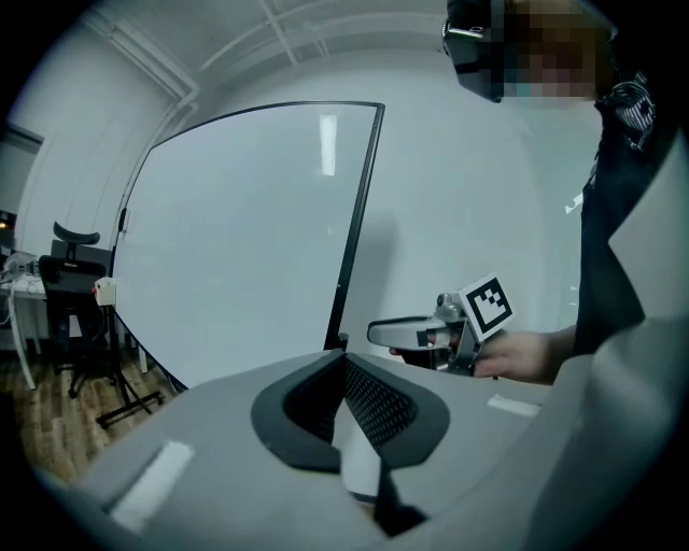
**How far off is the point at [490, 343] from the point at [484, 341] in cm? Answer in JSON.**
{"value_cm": 1.9}

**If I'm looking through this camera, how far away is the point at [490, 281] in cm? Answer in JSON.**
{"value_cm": 15.7}

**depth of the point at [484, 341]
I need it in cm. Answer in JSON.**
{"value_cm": 14.6}

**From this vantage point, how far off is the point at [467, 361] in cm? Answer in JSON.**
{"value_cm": 15.0}

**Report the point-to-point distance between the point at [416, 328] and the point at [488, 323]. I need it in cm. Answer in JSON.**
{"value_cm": 8.4}

